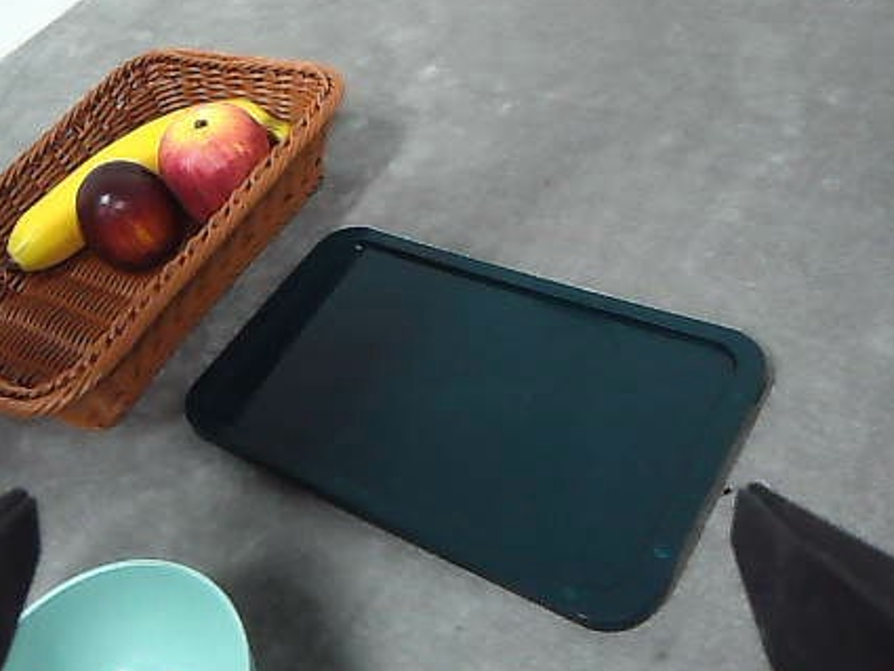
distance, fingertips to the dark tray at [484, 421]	34.8 centimetres
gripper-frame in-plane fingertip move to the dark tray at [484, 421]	right: 4.9 centimetres; down: 15.7 centimetres
